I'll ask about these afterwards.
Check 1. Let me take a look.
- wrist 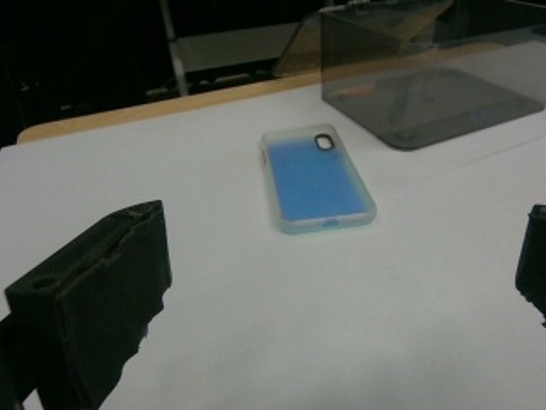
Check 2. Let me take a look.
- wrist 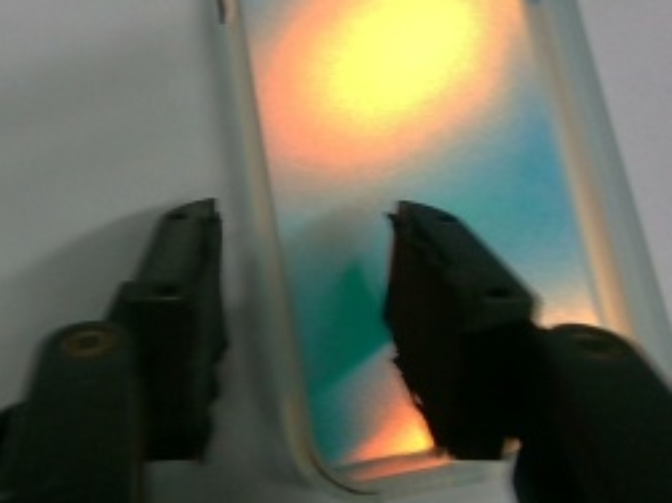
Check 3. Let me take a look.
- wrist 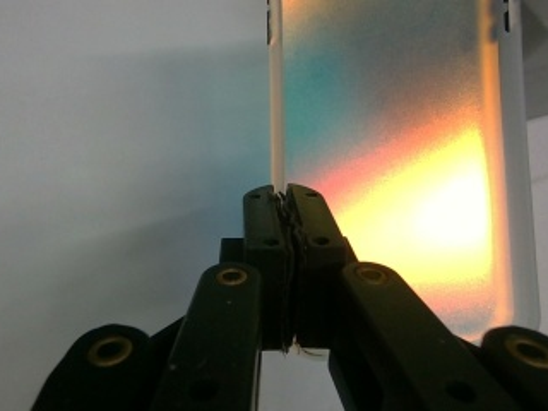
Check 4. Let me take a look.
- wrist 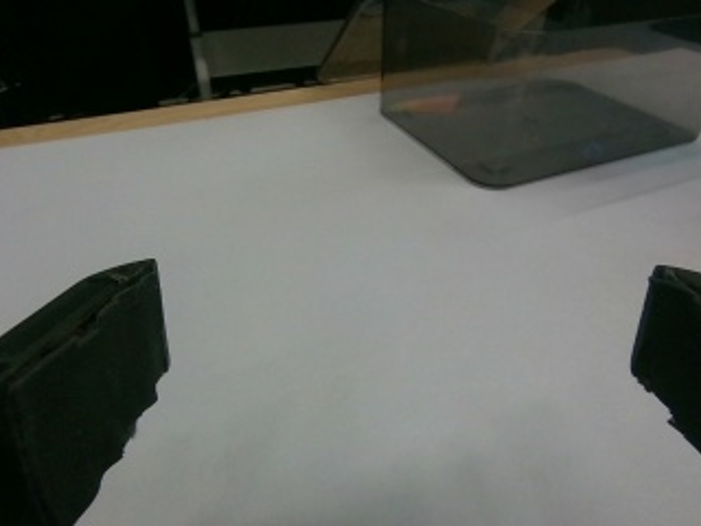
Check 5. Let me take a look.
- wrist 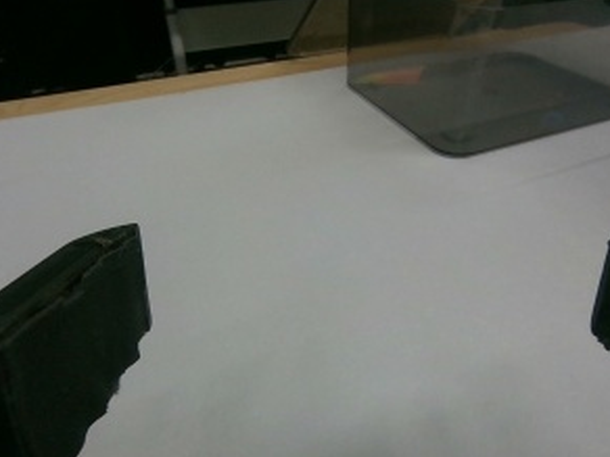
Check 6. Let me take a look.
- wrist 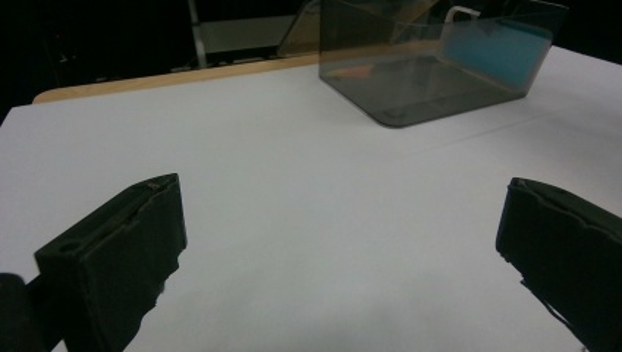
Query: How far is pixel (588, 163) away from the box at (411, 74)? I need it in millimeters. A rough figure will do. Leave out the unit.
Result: 178
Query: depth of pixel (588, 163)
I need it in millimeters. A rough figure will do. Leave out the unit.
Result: 284
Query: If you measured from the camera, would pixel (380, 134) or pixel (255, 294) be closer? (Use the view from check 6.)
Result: pixel (255, 294)
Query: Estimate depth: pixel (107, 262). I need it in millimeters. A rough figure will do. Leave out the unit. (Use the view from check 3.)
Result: 148
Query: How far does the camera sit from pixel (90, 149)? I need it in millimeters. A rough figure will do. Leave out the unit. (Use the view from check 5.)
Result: 336
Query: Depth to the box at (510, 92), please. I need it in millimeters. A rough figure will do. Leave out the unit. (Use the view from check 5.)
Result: 294
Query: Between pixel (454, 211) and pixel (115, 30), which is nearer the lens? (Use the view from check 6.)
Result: pixel (454, 211)
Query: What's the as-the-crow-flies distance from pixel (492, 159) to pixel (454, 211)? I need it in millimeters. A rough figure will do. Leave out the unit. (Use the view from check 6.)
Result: 89
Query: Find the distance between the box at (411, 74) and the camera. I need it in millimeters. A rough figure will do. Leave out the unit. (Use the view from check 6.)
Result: 288
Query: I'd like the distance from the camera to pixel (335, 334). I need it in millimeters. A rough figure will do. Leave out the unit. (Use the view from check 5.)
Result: 200
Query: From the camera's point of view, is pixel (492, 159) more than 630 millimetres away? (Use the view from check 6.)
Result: no
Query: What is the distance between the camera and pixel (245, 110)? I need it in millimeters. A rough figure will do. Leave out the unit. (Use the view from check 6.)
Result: 347
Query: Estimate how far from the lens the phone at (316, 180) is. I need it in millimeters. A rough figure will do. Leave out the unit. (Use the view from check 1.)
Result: 315
